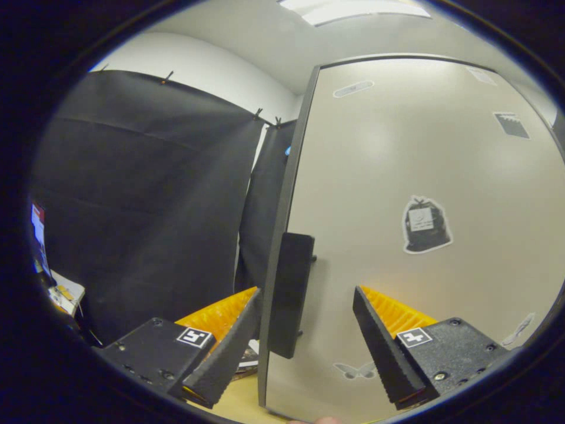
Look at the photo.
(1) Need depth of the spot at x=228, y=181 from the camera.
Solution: ~970 millimetres.
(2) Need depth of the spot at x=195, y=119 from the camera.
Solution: ~885 millimetres.
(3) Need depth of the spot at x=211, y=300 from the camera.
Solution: ~811 millimetres.
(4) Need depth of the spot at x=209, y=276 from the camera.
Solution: ~832 millimetres.
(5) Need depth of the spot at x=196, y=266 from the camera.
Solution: ~795 millimetres.
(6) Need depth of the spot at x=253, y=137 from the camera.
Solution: ~1113 millimetres.
